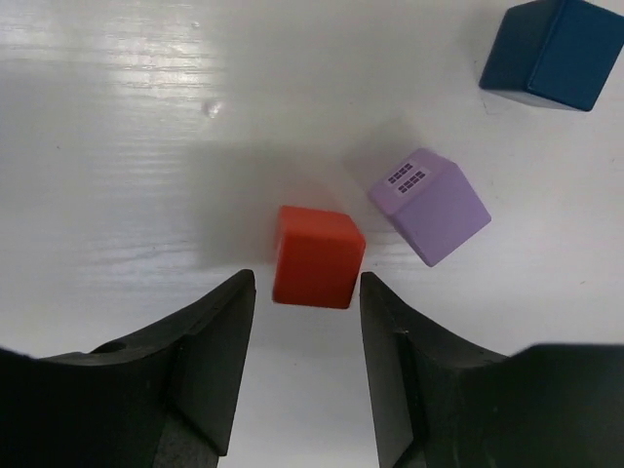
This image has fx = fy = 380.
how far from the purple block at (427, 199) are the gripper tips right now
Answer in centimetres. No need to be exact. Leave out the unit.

5

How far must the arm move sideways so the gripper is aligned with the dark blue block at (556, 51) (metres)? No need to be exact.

0.08 right

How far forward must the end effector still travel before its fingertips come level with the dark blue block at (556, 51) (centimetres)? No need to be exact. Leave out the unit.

4

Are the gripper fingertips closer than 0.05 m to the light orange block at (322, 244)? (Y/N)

Y

